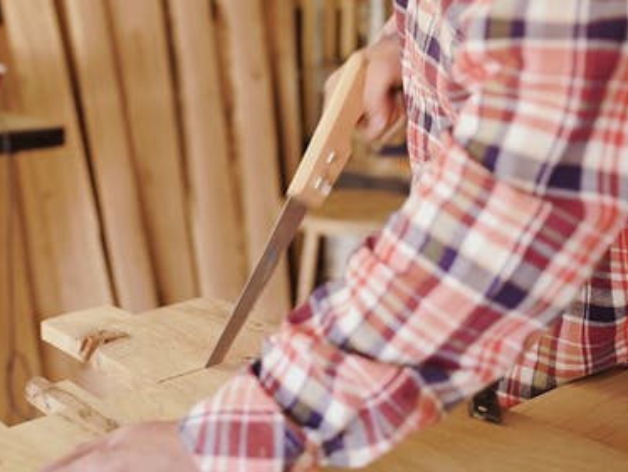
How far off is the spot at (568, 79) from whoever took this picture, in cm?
121.1
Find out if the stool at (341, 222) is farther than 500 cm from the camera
No
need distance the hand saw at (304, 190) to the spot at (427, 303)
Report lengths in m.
0.248
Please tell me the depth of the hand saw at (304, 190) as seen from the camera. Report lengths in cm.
145.0
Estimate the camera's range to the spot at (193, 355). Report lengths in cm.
162.1
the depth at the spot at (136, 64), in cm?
283.5
